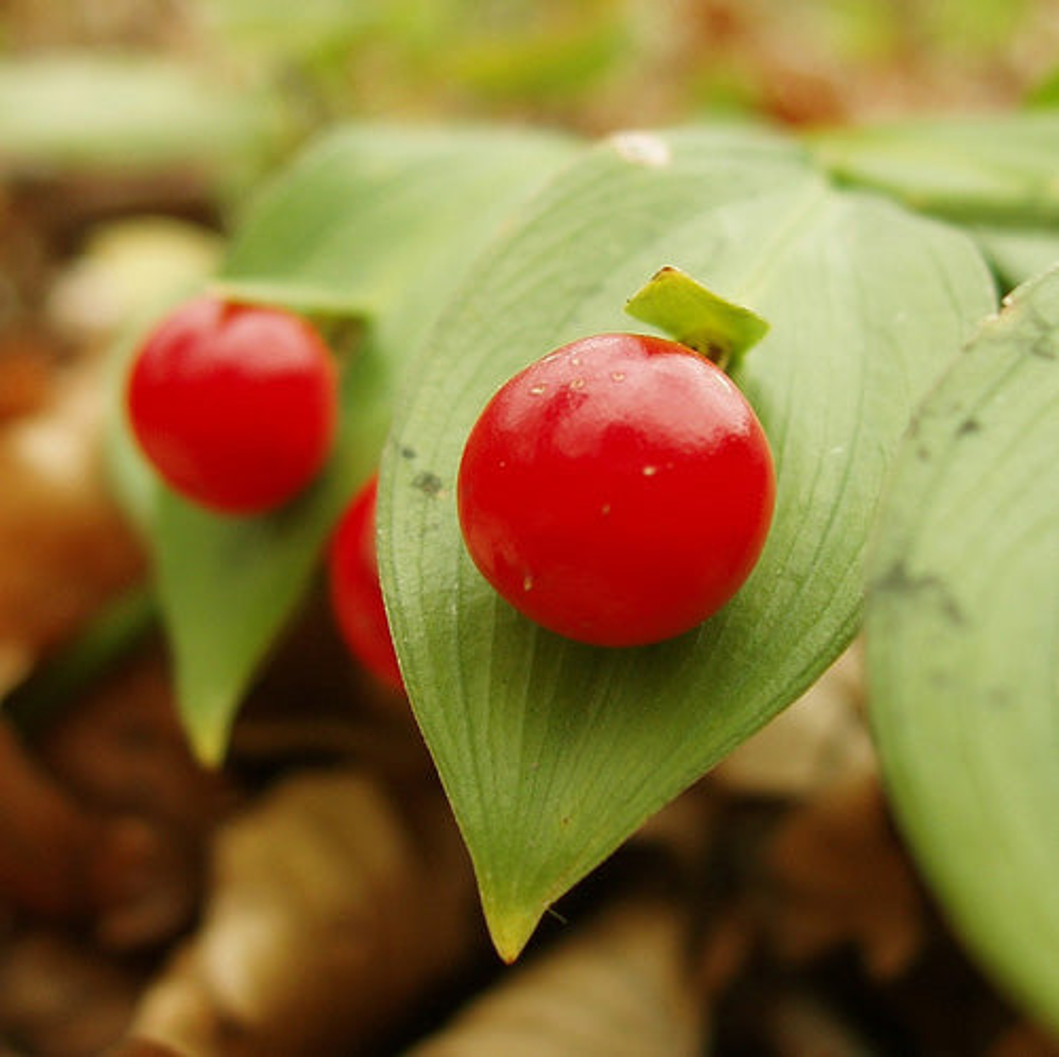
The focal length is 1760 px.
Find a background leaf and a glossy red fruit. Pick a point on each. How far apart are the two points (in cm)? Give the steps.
Background leaf: pixel (818, 416), depth: about 7.6 cm
Glossy red fruit: pixel (615, 492), depth: about 6.5 cm
Difference in the image plane: about 1.0 cm
Depth difference = 7.6 - 6.5 = 1.1 cm
Straight-line distance = sqrt(difference in the image plane^2 + depth difference^2) = sqrt(1.0^2 + 1.1^2) = 1.5 cm
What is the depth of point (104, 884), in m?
0.108
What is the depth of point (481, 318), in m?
0.078
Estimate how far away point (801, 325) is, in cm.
8.1
